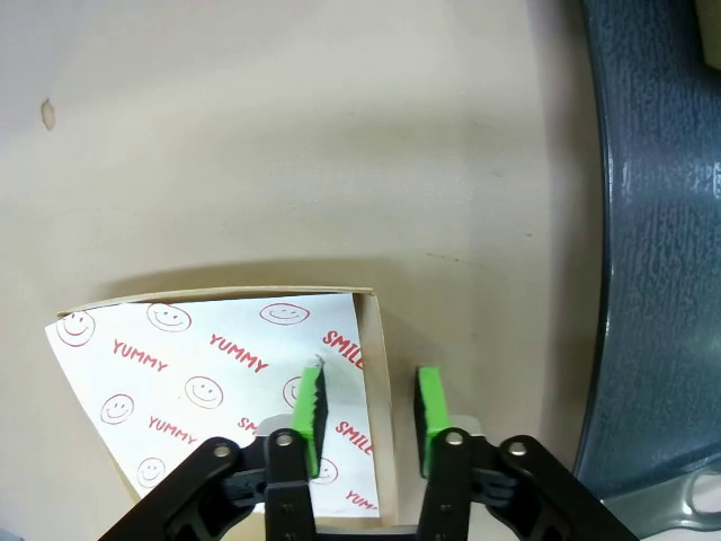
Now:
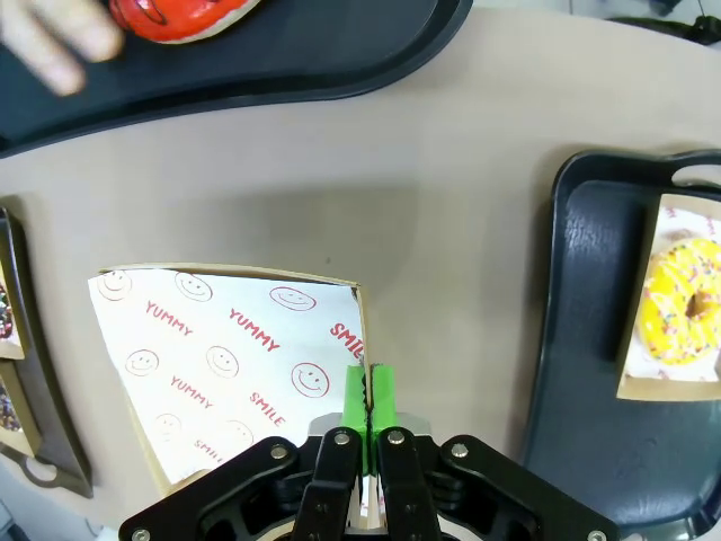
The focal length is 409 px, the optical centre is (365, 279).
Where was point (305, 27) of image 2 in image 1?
out of view
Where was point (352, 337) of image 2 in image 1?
moved
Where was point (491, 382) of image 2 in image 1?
[501, 81]
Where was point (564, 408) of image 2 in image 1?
[657, 148]
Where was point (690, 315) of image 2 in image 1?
out of view
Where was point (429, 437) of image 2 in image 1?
on the gripper
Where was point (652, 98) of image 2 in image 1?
out of view
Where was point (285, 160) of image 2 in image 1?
out of view
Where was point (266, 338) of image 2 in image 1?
moved
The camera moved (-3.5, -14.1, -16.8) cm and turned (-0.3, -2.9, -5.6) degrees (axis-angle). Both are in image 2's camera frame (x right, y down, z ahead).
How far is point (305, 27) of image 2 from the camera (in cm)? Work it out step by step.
In image 1: out of view, so can't triangulate
Depth ≈ 23.8 cm
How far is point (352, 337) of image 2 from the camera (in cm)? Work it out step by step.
In image 1: it moved, so can't triangulate
Depth ≈ 14.7 cm
